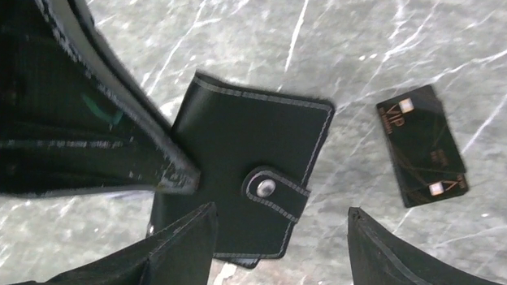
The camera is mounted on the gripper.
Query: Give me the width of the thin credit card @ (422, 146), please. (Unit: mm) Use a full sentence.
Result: Width-wise, the thin credit card @ (422, 146) comes in at 56 millimetres.
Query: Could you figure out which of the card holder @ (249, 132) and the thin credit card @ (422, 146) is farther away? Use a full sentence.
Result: Ranking the card holder @ (249, 132) and the thin credit card @ (422, 146) by depth, the farther comes out as the thin credit card.
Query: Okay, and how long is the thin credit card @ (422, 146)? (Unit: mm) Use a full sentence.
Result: In real life, the thin credit card @ (422, 146) is about 99 millimetres long.
